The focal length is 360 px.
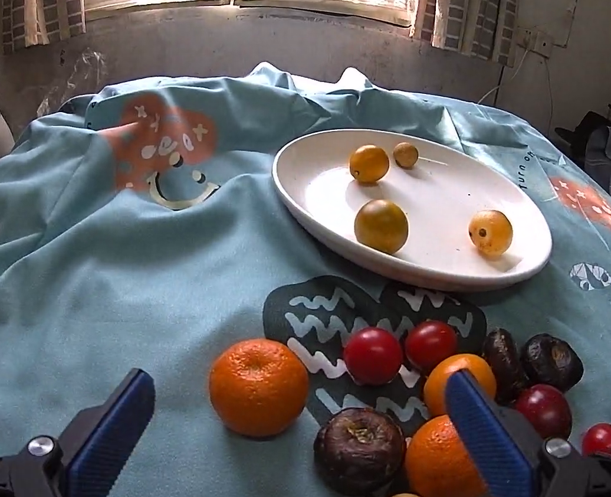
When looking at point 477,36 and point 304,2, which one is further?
point 304,2

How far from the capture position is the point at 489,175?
36.3cm

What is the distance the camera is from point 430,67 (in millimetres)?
1048

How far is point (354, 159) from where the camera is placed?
33.5 centimetres

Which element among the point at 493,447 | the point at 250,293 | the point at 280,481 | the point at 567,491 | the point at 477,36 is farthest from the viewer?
the point at 477,36

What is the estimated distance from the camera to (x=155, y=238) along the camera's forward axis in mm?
243

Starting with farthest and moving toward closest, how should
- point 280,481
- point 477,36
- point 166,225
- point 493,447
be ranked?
1. point 477,36
2. point 166,225
3. point 280,481
4. point 493,447

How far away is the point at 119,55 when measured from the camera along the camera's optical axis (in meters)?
0.922

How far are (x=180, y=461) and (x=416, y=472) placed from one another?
0.106 meters

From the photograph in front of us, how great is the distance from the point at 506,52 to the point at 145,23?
3.576 ft

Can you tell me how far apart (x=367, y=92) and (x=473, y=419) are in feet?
1.449

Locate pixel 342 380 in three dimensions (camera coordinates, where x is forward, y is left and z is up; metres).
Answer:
(0.187, -0.021, -0.071)

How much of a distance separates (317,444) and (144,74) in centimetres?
116.9

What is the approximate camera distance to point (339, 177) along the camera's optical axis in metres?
0.349

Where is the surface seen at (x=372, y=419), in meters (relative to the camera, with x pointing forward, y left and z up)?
(0.153, -0.031, -0.079)

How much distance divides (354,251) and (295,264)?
1.87 inches

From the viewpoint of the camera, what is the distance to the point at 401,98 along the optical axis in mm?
454

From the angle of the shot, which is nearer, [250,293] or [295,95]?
[250,293]

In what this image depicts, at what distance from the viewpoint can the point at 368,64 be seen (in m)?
1.038

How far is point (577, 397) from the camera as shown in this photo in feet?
0.584

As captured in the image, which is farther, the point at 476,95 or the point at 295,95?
the point at 476,95

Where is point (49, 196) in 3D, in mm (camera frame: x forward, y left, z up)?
(237, 205, 44)

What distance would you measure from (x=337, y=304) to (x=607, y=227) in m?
0.396
